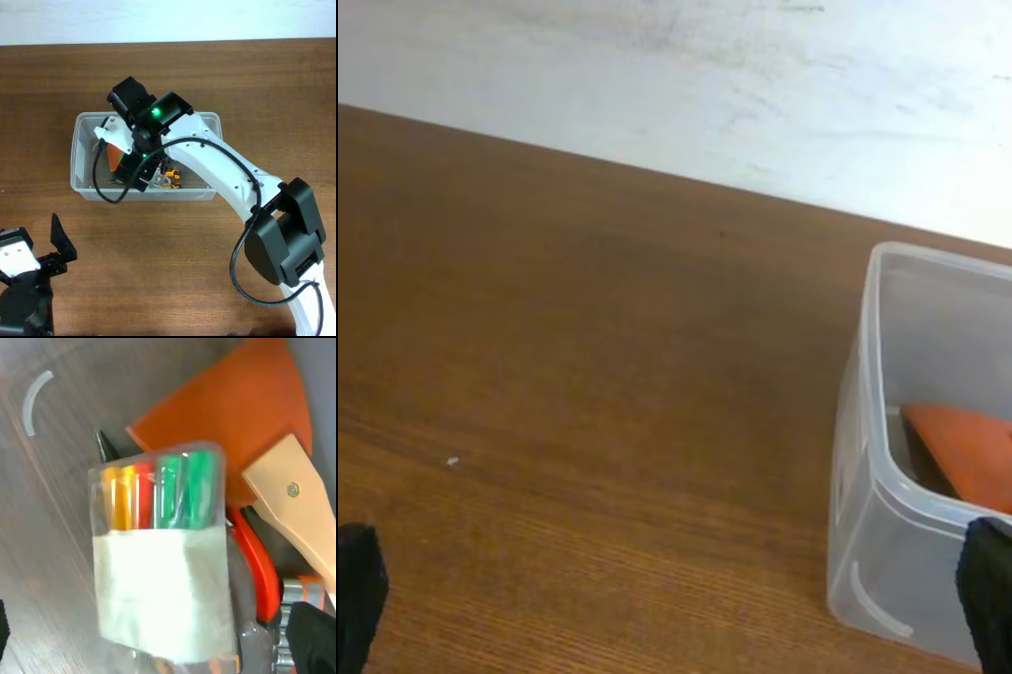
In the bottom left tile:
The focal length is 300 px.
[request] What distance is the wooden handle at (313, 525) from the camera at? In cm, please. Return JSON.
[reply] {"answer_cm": 16.6}
